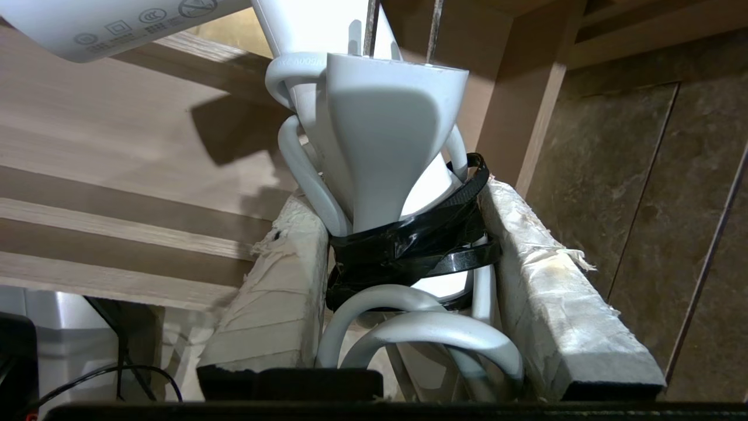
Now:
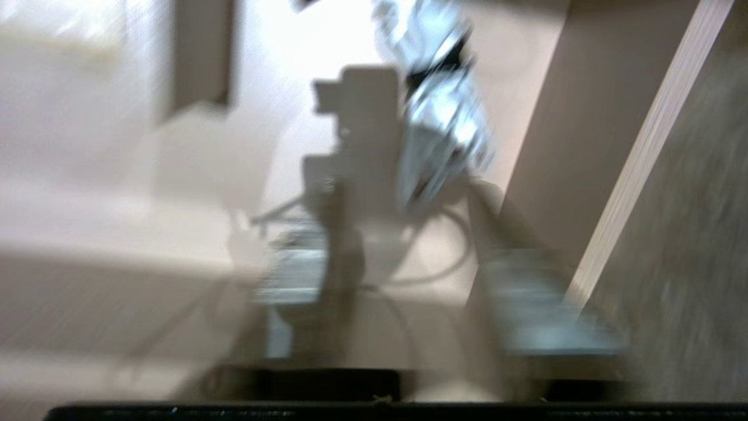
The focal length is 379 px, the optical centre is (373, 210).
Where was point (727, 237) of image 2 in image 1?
[590, 202]
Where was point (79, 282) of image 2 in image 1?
[210, 215]
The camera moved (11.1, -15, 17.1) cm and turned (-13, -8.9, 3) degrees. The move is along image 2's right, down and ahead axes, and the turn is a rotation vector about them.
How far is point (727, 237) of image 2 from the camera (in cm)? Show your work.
Same point in image 1: (590, 202)
Lens distortion: small
With the camera's turn undone = (590, 202) rotated by (13, 8.9, -3) degrees = (684, 93)
Disparity in y = 93 - 237 = -144 px
Pixels from centre = 93 - 210 = -117 px
Depth = (focal length * move down - pixels from centre * move ahead) / disparity = (379 * (-15) - (-117) * 17.1) / (-144) = (-5685 - (-2000.7)) / (-144) = -3684.3 / (-144) = 25.6 cm
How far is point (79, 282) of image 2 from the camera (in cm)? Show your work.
Same point in image 1: (210, 215)
Lens distortion: small
With the camera's turn undone = (210, 215) rotated by (13, 8.9, -3) degrees = (272, 137)
Disparity in x = 272 - 79 = 193 px
Pixels from centre = 272 - 373 = -101 px
Depth = (focal length * move right - pixels from centre * move ahead) / disparity = (379 * 11.1 - (-101) * 17.1) / 193 = (4206.9 - (-1727.1)) / 193 = 5934 / 193 = 30.7 cm
